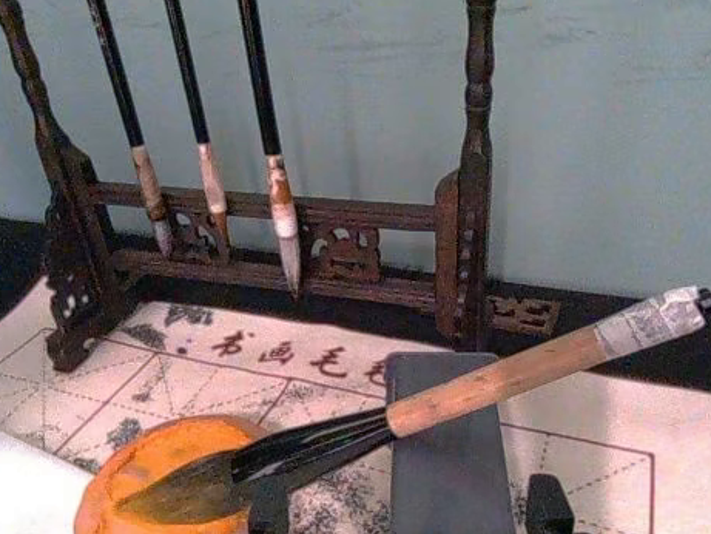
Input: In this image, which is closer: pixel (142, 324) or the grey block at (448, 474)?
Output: The grey block at (448, 474).
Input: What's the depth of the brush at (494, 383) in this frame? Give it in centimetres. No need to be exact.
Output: 21 cm.
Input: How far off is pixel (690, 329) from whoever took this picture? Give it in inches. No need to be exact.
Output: 7 in.
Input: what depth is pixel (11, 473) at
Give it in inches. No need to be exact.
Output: 13 in.
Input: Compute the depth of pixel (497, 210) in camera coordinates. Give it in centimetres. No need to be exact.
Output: 42 cm.
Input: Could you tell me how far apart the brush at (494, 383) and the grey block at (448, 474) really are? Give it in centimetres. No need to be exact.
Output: 4 cm.
